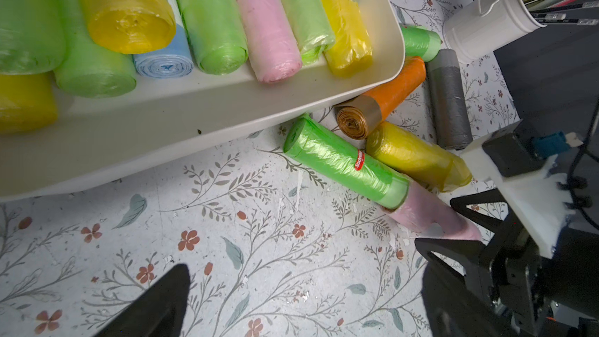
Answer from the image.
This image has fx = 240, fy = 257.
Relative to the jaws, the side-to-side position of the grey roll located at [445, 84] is 21.5 centimeters right.
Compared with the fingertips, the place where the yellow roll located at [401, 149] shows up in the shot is higher.
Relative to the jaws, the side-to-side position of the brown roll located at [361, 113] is 6.4 centimeters right.
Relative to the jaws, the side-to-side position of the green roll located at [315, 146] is 1.1 centimeters right.
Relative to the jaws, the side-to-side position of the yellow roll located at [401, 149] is 11.4 centimeters right.
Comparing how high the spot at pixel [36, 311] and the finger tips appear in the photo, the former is lower.
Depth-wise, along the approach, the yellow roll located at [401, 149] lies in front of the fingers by 18.1 centimeters.
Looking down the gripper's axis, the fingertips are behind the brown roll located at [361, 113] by 18.2 centimeters.
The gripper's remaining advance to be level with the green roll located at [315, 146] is 14.0 centimeters.
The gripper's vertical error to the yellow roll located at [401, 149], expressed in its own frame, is 4.5 centimeters down.
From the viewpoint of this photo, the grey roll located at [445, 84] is 35.8 centimeters away.
